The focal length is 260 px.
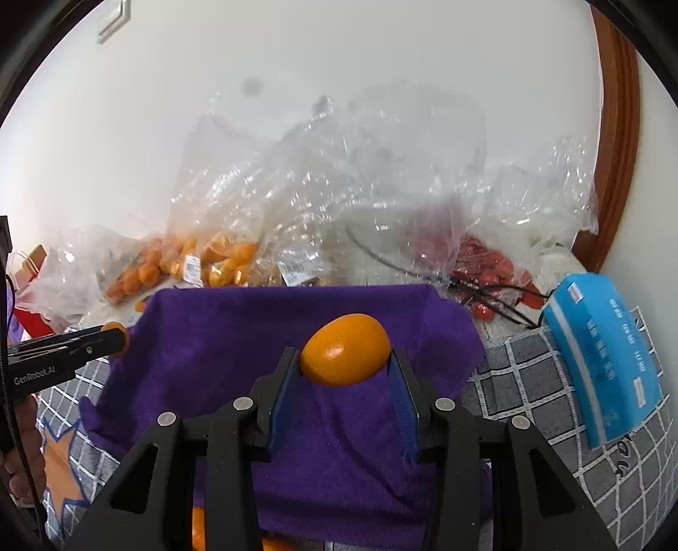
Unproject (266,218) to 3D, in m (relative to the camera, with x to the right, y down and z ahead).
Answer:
(-0.091, -0.082, 0.291)

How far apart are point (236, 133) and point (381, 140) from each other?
0.148 meters

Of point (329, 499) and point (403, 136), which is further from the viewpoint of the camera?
point (403, 136)

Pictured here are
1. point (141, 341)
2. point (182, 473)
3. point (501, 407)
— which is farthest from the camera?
point (141, 341)

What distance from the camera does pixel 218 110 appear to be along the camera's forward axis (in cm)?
26.2

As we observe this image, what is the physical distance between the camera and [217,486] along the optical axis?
0.041m

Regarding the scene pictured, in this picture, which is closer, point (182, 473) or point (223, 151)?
point (182, 473)

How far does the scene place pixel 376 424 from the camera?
7.03 inches

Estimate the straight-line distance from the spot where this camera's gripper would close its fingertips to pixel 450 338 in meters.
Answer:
0.105

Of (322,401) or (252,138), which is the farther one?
(252,138)

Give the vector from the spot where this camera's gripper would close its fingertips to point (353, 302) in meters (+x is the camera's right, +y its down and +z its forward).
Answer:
(0.007, -0.024, 0.115)

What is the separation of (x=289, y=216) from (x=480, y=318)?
0.223m

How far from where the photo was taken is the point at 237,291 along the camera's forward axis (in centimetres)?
26.0

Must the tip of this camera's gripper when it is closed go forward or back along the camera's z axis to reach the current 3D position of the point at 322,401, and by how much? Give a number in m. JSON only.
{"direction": "forward", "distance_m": 0.067}

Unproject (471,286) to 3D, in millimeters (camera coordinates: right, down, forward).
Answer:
(130, -2, 244)

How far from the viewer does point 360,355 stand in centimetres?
10.6

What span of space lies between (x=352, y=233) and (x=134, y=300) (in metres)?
0.366

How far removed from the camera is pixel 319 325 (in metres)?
0.251

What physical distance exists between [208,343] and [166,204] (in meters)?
0.276

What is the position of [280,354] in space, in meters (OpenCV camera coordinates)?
(-0.060, 0.061, 0.235)

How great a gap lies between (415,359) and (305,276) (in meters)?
0.139

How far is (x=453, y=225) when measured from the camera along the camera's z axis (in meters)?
0.200

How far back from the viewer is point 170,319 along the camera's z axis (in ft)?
0.858

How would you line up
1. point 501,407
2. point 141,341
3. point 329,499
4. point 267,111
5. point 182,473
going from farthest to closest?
point 267,111 → point 141,341 → point 501,407 → point 329,499 → point 182,473

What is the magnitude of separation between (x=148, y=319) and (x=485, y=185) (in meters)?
0.450

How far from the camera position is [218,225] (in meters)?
0.304

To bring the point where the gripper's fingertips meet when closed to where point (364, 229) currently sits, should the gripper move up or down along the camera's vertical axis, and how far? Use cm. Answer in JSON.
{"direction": "up", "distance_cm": 8.8}
